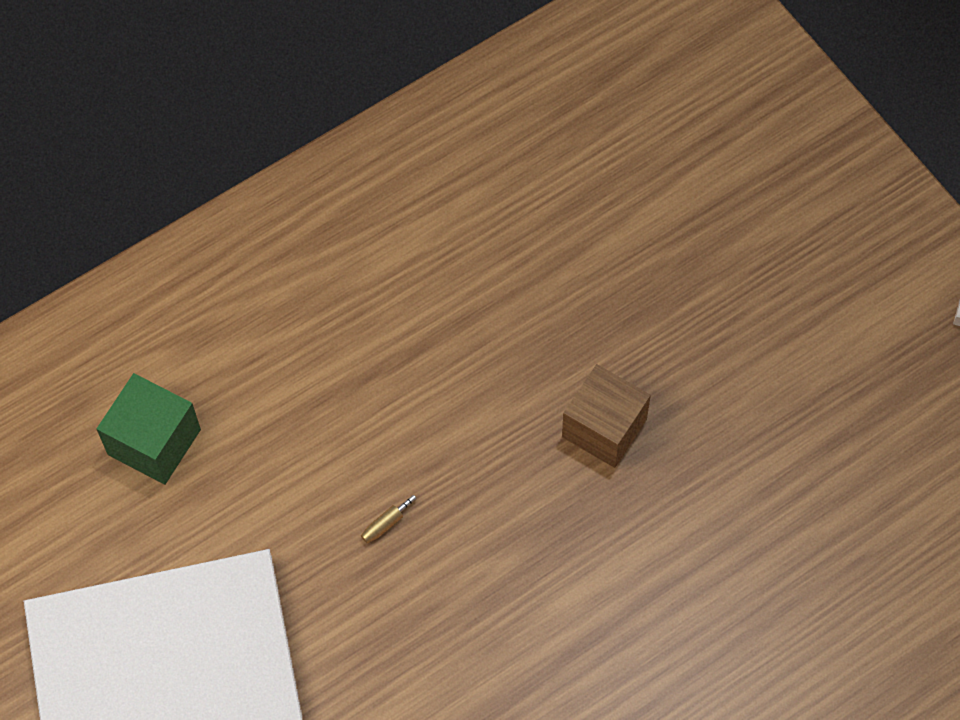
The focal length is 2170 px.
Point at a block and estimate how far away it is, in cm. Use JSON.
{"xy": [605, 415], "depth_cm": 130.5}
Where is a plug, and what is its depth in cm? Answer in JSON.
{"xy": [385, 521], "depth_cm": 130.9}
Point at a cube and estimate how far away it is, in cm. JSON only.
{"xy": [149, 428], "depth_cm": 130.0}
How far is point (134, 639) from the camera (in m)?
1.268
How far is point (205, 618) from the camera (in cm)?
127.3
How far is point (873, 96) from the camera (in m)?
2.236
